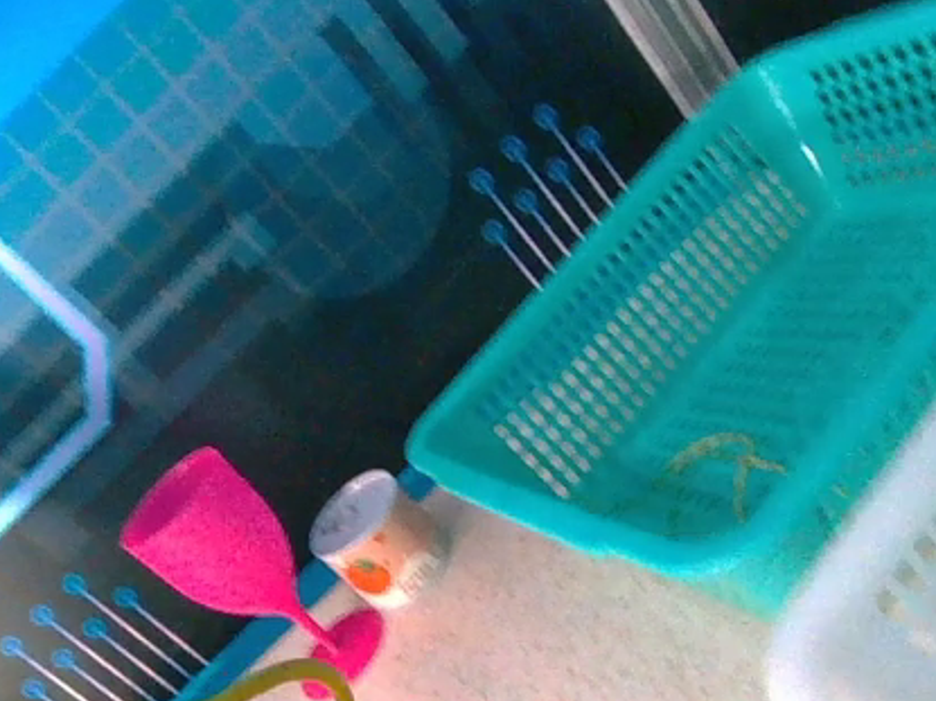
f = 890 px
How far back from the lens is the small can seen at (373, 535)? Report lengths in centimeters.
Roughly 56.9 centimeters.
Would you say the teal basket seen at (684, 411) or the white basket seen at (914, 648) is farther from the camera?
The teal basket, it's more distant.
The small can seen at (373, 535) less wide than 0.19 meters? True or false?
True
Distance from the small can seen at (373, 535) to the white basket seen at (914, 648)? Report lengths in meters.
roughly 0.348 meters
